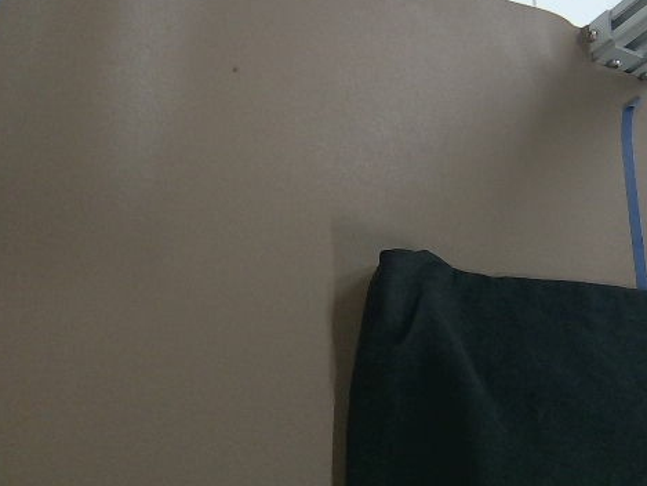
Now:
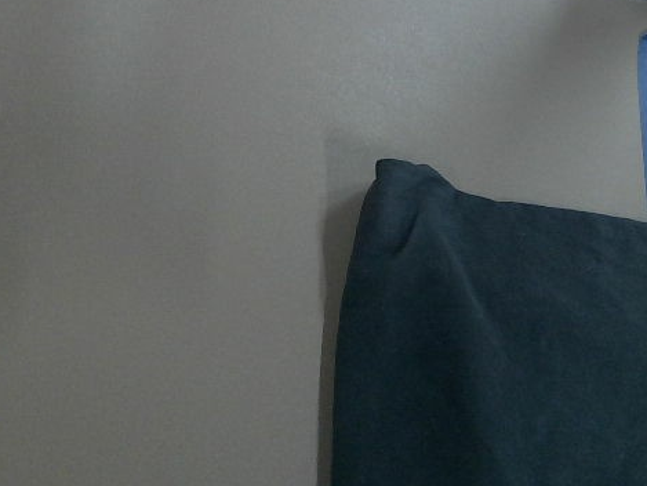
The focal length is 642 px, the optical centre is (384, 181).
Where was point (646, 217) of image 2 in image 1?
[634, 281]
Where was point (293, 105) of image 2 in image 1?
[301, 197]
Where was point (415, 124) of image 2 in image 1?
[415, 208]
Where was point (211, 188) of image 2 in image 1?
[228, 282]
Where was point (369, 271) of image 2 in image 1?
[375, 355]
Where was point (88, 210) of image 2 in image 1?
[118, 310]
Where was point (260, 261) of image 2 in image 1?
[274, 349]
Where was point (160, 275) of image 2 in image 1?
[184, 368]
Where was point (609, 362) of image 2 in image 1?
[602, 428]
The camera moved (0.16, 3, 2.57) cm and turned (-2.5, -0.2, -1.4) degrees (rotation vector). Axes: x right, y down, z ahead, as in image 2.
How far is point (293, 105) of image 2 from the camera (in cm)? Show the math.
Match in image 1: (301, 197)
Lens distortion: small
With the camera's turn undone = (301, 197) rotated by (2.5, 0.2, 1.4) degrees = (303, 167)
Shift in y = 167 - 105 = 62 px
Pixels from centre = 167 - 181 = -14 px
Depth = (focal length * move down - pixels from centre * move ahead) / shift = (642 * 3 - (-14) * 2.57) / 62 = (1926 - (-35.98)) / 62 = 1961.98 / 62 = 31.6 cm
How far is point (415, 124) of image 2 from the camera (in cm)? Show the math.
Match in image 1: (415, 208)
Lens distortion: small
With the camera's turn undone = (415, 208) rotated by (2.5, 0.2, 1.4) degrees = (417, 181)
Shift in y = 181 - 124 = 57 px
Pixels from centre = 181 - 181 = 0 px
Depth = (focal length * move down - pixels from centre * move ahead) / shift = (642 * 3 - 0 * 2.57) / 57 = (1926 - 0) / 57 = 1926 / 57 = 33.8 cm
